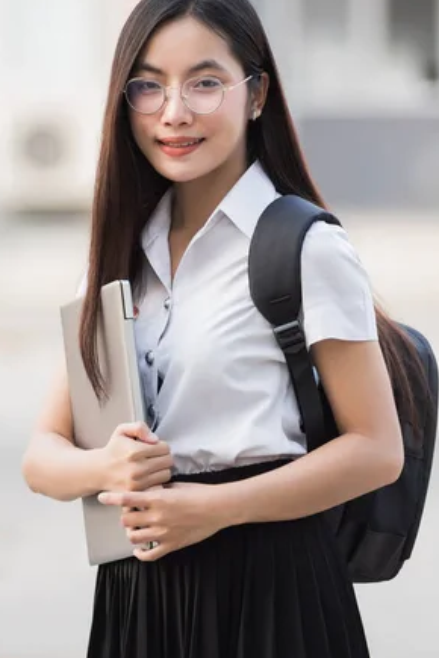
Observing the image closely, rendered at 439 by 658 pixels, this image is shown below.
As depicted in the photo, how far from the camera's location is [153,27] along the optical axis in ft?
11.9

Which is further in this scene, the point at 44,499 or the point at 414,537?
the point at 44,499

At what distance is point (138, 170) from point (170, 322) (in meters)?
0.26

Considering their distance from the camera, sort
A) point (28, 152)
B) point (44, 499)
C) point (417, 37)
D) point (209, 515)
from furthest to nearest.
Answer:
point (417, 37) > point (28, 152) > point (44, 499) > point (209, 515)

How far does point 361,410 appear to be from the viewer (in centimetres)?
358

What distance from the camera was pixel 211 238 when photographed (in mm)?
3712

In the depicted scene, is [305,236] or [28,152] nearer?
[305,236]

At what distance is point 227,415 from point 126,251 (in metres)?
0.31

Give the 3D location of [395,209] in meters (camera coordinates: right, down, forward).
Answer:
(1.85, -1.25, 28.56)

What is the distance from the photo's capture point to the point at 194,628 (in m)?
3.63

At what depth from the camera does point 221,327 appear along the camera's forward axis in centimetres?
358

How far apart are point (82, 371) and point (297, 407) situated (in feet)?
1.01

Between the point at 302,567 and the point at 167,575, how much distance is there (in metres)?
0.18

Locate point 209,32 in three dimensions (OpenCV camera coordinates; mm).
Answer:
(-13, -394, 3624)

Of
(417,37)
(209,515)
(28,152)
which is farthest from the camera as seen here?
(417,37)

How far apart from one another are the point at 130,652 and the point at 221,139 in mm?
706

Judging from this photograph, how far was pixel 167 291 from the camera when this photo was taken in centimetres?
376

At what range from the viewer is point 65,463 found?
3703mm

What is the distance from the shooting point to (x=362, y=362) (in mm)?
3559

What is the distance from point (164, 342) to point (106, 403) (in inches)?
4.4

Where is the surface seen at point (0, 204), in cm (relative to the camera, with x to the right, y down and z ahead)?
(-196, -111, 2443)

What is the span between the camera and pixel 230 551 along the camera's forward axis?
368 centimetres
